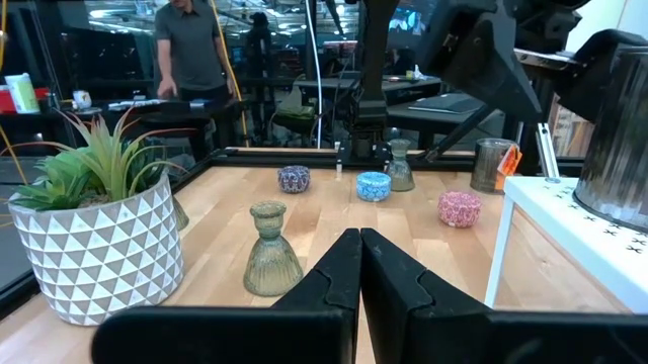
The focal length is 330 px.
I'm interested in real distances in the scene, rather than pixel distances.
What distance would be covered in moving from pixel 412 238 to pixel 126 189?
0.367m

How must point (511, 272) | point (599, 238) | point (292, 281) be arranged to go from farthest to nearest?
point (511, 272) > point (292, 281) > point (599, 238)

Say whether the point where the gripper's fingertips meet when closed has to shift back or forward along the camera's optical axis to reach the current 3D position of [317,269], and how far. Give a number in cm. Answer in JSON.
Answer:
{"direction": "back", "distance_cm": 3.6}

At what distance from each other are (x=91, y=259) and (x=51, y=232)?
1.53 inches

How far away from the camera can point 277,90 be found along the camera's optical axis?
3.396 meters

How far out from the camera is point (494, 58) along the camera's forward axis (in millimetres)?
245

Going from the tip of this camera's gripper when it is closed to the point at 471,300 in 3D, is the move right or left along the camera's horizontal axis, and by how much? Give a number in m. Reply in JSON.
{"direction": "right", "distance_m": 0.017}

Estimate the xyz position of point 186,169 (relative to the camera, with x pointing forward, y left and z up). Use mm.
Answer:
(720, 309, 36)

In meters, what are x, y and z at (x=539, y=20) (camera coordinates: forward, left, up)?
(0.269, -0.176, 0.137)

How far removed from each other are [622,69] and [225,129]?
241.1 centimetres

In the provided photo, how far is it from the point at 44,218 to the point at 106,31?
11.522 feet

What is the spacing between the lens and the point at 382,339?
0.250ft

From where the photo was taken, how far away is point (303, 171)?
638 mm

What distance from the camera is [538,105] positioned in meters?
0.236

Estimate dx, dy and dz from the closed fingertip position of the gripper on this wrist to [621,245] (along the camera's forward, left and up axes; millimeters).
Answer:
(61, -145, -12)

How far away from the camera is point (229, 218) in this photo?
1.767ft

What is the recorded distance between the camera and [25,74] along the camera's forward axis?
2078 mm

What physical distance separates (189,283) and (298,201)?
0.852 feet

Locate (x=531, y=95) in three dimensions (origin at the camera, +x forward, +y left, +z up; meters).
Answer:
(0.237, -0.149, 0.066)

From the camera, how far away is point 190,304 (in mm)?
352

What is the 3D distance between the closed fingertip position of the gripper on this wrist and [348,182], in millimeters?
586

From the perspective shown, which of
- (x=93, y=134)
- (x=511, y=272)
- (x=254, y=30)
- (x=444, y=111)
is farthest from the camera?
(x=254, y=30)

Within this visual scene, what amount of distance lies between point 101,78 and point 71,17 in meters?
0.517

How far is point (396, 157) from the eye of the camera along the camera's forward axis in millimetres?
657

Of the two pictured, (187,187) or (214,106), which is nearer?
(187,187)

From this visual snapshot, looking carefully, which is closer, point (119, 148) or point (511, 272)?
point (119, 148)

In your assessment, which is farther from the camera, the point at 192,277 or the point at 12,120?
the point at 12,120
